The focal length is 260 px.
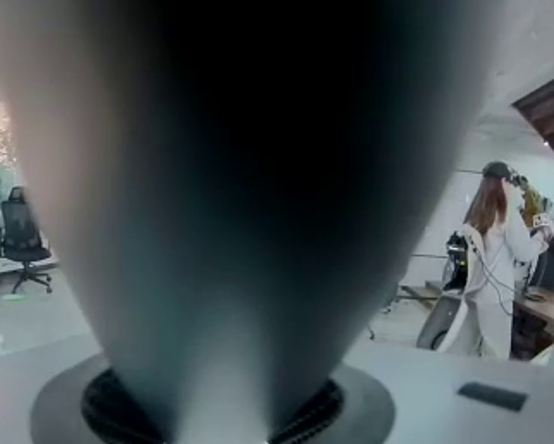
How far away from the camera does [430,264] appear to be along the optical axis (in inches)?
158.65

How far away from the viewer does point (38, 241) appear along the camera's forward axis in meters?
2.160

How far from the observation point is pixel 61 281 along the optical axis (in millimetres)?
2439

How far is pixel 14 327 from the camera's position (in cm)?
134.3

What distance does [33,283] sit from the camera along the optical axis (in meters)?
2.136

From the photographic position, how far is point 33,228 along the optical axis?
6.925 ft
